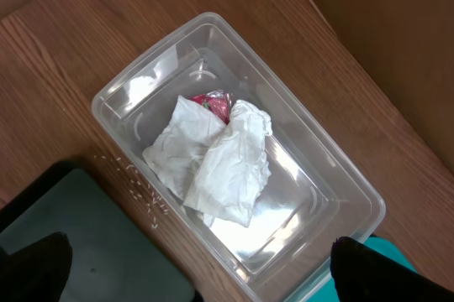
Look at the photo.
The small red wrapper scrap seen at (215, 100) sits 0.311 metres from the gripper's fingertips.
